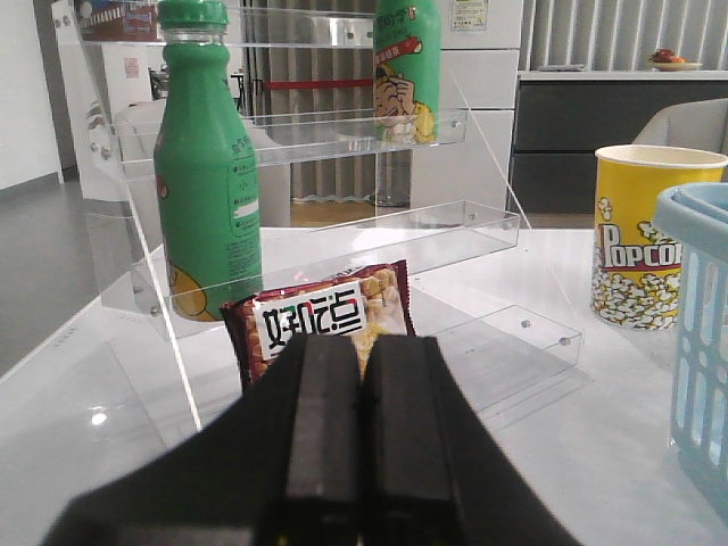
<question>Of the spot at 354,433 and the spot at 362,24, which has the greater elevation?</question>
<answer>The spot at 362,24</answer>
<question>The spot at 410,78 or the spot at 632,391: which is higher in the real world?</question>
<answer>The spot at 410,78</answer>
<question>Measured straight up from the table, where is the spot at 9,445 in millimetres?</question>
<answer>0 millimetres</answer>
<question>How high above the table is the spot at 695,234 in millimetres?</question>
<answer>176 millimetres</answer>
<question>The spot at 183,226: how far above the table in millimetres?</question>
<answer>168 millimetres</answer>
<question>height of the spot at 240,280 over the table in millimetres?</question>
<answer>130 millimetres</answer>
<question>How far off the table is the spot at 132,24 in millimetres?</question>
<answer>297 millimetres</answer>
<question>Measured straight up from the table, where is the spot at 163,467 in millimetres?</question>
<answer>223 millimetres</answer>
